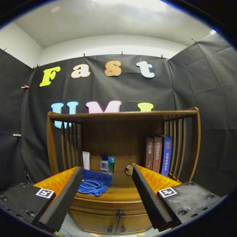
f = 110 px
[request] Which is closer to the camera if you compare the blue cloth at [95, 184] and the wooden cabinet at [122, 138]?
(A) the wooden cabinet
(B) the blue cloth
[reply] B
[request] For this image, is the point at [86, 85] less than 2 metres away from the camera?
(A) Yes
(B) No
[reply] A
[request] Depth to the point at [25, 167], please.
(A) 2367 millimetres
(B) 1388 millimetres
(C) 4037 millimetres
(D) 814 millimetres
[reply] D
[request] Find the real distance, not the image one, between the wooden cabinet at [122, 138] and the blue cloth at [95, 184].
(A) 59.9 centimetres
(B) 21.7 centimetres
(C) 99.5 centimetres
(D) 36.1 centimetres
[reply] D
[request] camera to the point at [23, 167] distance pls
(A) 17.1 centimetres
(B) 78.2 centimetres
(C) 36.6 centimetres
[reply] B
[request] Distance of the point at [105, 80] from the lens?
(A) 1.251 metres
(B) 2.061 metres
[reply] A
